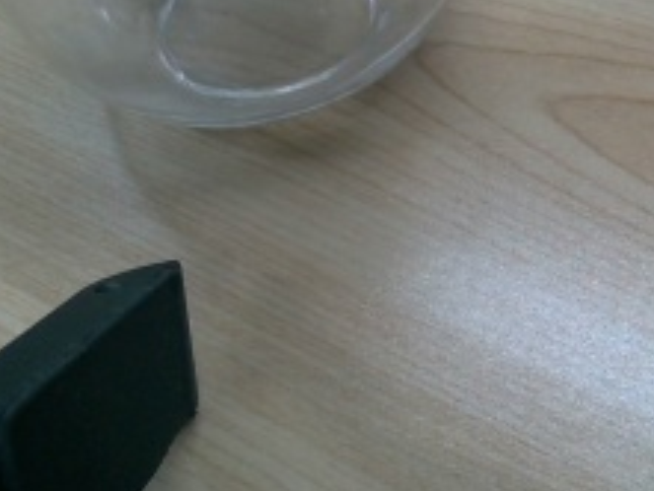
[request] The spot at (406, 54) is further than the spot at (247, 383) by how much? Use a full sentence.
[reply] The distance from the camera to the spot at (406, 54) exceeds that to the spot at (247, 383) by 0.022 metres.
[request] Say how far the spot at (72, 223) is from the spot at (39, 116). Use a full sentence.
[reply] The estimated distance from the spot at (39, 116) to the spot at (72, 223) is 0.026 metres.
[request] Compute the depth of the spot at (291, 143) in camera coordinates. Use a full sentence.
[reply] Seen from the camera, the spot at (291, 143) lies at a depth of 0.121 metres.
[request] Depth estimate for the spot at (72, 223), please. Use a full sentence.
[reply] Along the camera's viewing axis, the spot at (72, 223) is 0.121 metres out.
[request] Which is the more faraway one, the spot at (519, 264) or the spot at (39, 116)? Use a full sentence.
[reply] Given the spot at (519, 264) and the spot at (39, 116), the farther one from the lens is the spot at (39, 116).
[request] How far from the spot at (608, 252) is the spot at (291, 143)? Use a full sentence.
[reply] The distance separating the spot at (291, 143) and the spot at (608, 252) is roughly 0.060 metres.
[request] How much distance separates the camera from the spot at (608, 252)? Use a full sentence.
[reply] The depth of the spot at (608, 252) is 0.101 metres.
